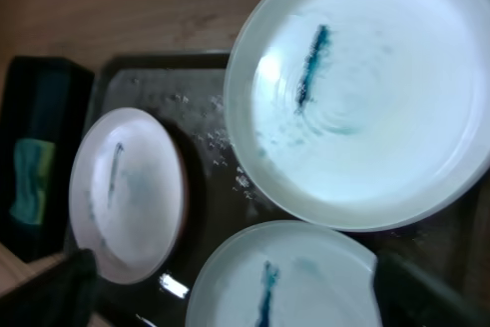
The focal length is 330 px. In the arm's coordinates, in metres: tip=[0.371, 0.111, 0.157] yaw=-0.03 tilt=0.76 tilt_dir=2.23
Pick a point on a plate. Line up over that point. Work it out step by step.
Plate: pixel (372, 77)
Where the gripper would land: (345, 222)
Error right in the picture ~ 0.020 m
Error up in the picture ~ 0.099 m
Picture right, in the arm's axes = (cos(yaw), sin(yaw)) = (cos(-0.03), sin(-0.03)) = (1.000, -0.030)
Picture up, in the arm's axes = (-sin(yaw), cos(yaw)) = (0.030, 1.000)
Move = error right * picture right + error up * picture up = 0.020 * (1.000, -0.030) + 0.099 * (0.030, 1.000) = (0.023, 0.098) m
Target = tip + move = (0.371, 0.111) + (0.023, 0.098) = (0.394, 0.209) m
Distance to move = sqrt(0.023**2 + 0.098**2) = 0.101 m
Lined up to begin with (within 0.02 m)? 0.101 >= 0.02, so no
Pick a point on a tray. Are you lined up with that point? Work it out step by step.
Tray: pixel (169, 85)
Where the gripper would land: (345, 222)
Error right in the picture ~ -0.186 m
Error up in the picture ~ 0.131 m
Picture right, in the arm's axes = (cos(yaw), sin(yaw)) = (cos(-0.03), sin(-0.03)) = (1.000, -0.030)
Picture up, in the arm's axes = (-sin(yaw), cos(yaw)) = (0.030, 1.000)
Move = error right * picture right + error up * picture up = -0.186 * (1.000, -0.030) + 0.131 * (0.030, 1.000) = (-0.182, 0.137) m
Target = tip + move = (0.371, 0.111) + (-0.182, 0.137) = (0.189, 0.248) m
Distance to move = sqrt((-0.182)**2 + 0.137**2) = 0.228 m
Lined up (within 0.02 m)? 0.228 >= 0.02, so no
